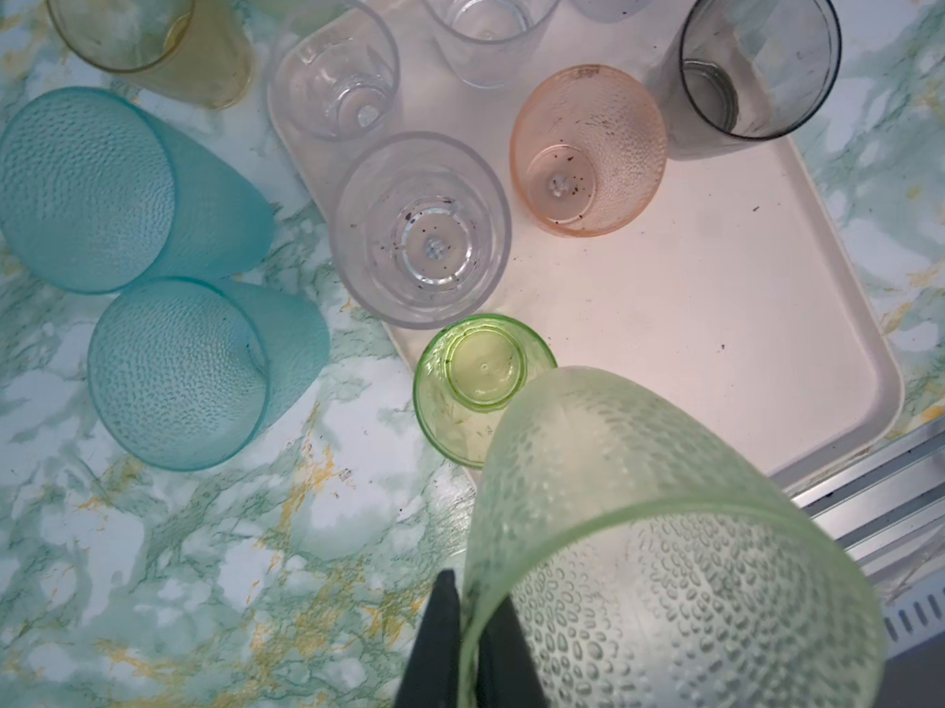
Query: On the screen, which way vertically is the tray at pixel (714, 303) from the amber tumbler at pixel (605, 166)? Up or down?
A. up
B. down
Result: B
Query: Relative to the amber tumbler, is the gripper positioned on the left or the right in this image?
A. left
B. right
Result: A
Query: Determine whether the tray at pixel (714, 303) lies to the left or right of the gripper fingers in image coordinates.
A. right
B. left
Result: A
